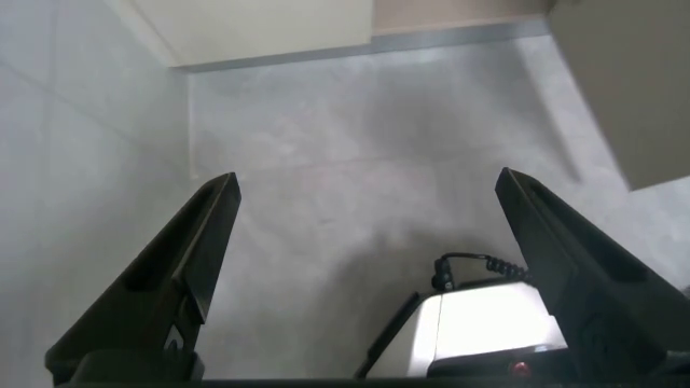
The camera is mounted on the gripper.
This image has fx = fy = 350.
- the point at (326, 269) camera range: 73.2 cm
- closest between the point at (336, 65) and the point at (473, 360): The point at (473, 360)
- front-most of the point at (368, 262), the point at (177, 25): The point at (177, 25)
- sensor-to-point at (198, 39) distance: 64.2 cm
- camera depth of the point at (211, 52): 68.2 cm
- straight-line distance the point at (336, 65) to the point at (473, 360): 67.8 cm
